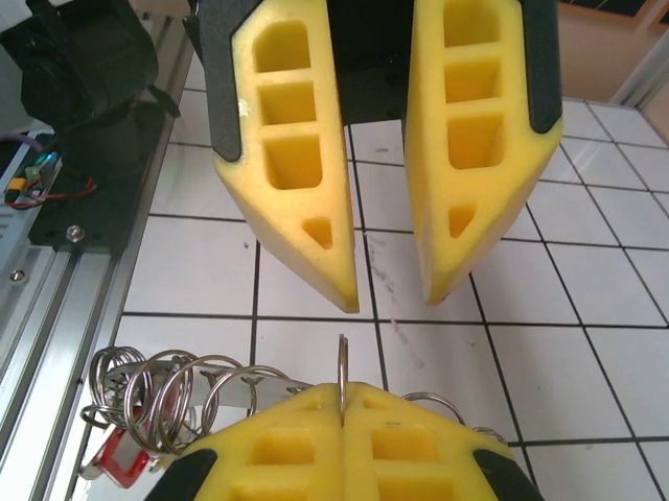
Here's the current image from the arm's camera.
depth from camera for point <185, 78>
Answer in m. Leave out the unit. 0.497
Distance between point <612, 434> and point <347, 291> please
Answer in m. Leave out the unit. 0.351
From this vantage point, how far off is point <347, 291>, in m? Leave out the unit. 0.080
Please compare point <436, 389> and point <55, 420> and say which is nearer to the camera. point <55, 420>
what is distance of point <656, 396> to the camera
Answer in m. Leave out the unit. 0.350
